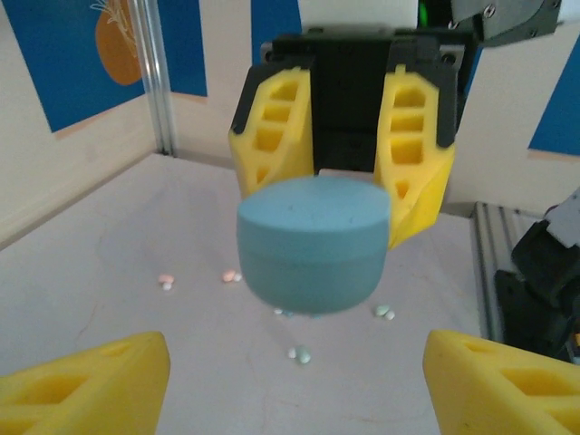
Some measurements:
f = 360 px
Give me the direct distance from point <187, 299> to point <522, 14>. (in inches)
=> Roughly 17.9 in.
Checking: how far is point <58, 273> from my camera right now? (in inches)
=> About 20.3 in from the camera.
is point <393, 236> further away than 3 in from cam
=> yep
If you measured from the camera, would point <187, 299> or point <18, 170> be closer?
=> It's point <187, 299>.
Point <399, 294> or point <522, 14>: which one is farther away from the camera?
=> The farther one is point <399, 294>.
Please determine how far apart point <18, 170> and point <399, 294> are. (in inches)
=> Around 24.7 in, point to point.
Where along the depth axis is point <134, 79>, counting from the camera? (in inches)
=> Point <134, 79> sits about 30.4 in away.
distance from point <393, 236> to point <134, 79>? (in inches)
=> About 32.1 in apart.
